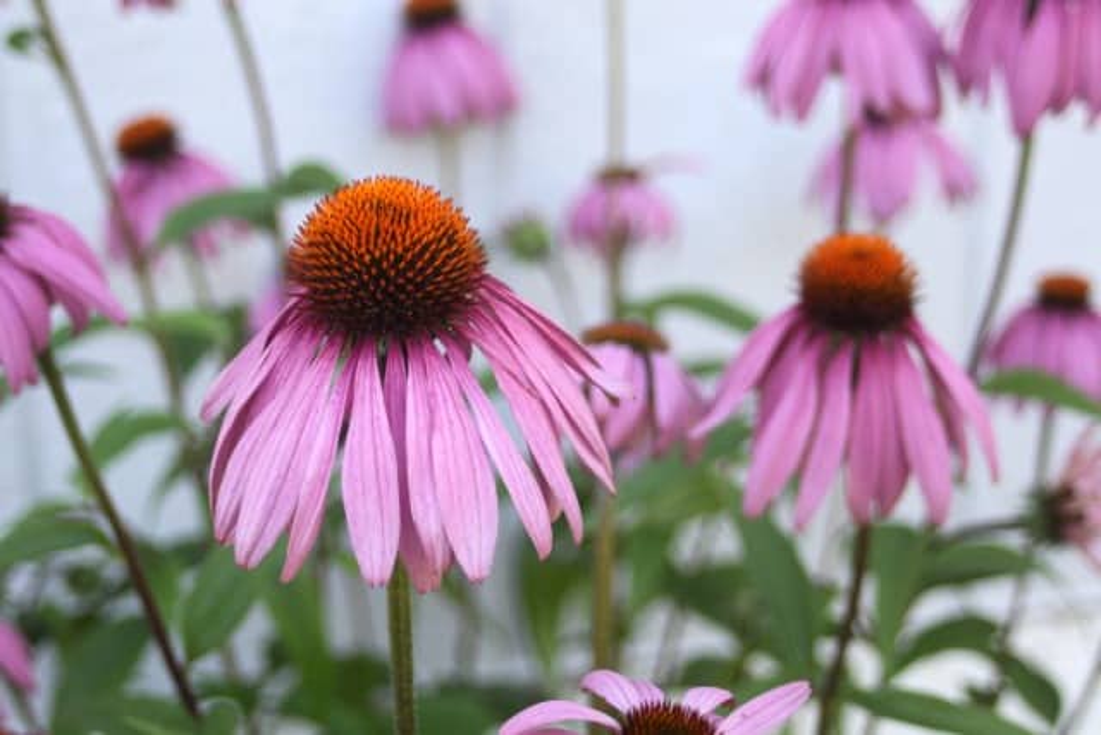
<question>Quick one: the green leaf at column 781, row 592 or the serrated leaf at column 697, row 308, which is farther out from the camera?</question>
<answer>The serrated leaf</answer>
<question>In three-dimensional space, how far apart are the serrated leaf at column 697, row 308 and the green leaf at column 781, row 592? Answer in mm. No need to be exact.</question>
<answer>104 mm</answer>
<question>Find the real distance, not the image one, between the tall stem at column 117, row 532 and the orange spiky cone center at column 386, row 259. Answer in mm. No need to be exact.</question>
<answer>113 mm</answer>
<question>Determine whether the orange spiky cone center at column 386, row 259 is wider than 80 mm.</question>
<answer>No</answer>
<question>Out of the orange spiky cone center at column 386, row 259 and the tall stem at column 117, row 532, which is closer in?</question>
<answer>The orange spiky cone center</answer>
